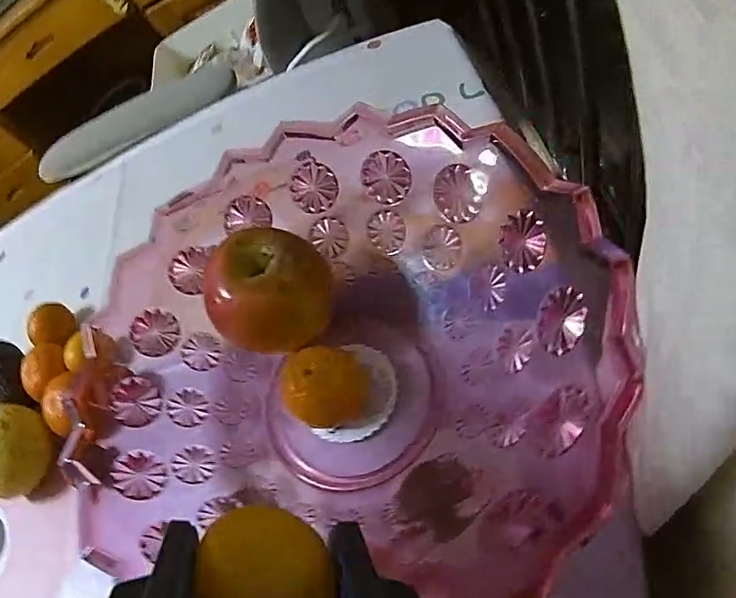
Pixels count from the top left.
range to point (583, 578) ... 19.8cm
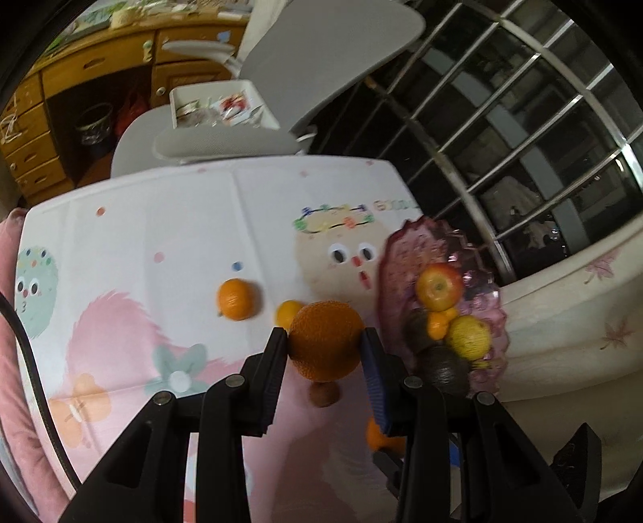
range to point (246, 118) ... 53.2cm
